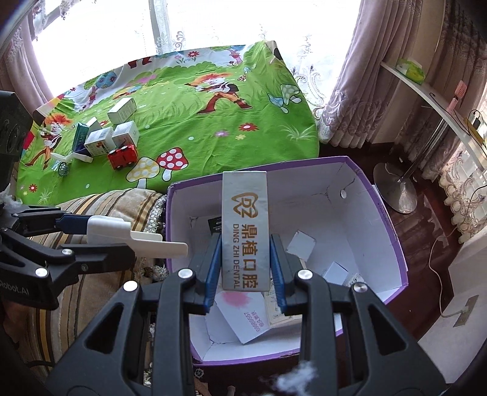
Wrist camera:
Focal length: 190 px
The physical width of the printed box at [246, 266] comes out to 1 inch.
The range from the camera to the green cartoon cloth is 15 inches.
